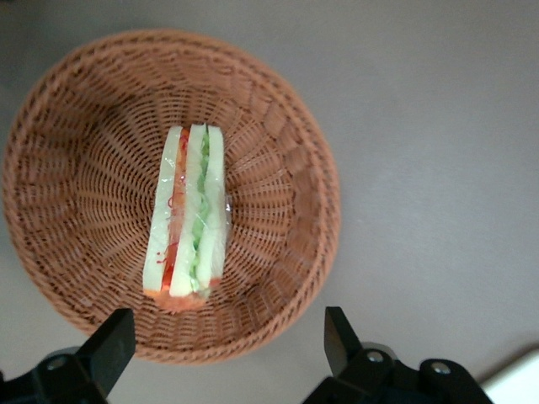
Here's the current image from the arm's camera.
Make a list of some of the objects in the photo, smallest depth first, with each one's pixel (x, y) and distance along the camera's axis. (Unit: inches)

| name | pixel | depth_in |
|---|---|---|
| wrapped sandwich | [184, 260] | 8.6 |
| brown wicker basket | [82, 152] | 12.3 |

